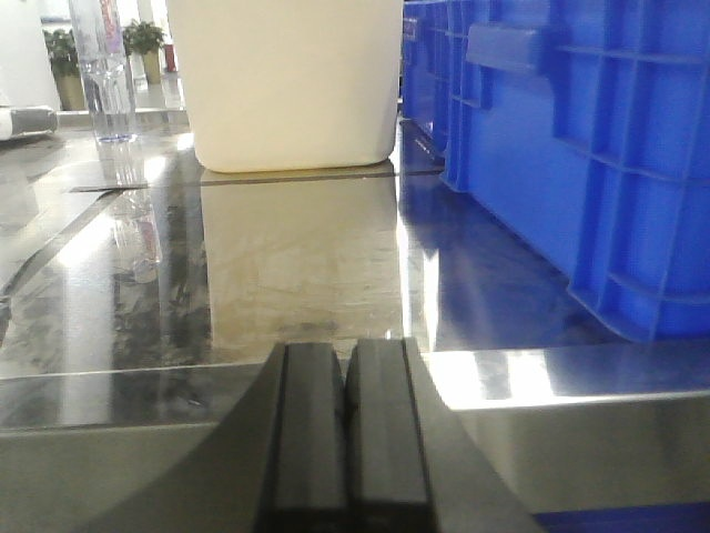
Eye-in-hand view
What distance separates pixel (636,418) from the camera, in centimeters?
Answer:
21.4 cm
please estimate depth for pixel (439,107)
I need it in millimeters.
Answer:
602 mm
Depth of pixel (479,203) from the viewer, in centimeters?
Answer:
46.7 cm
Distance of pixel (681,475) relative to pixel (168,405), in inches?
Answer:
8.1 in
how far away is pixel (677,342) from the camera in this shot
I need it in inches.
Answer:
9.9 in
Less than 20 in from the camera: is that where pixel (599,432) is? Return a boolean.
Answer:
true
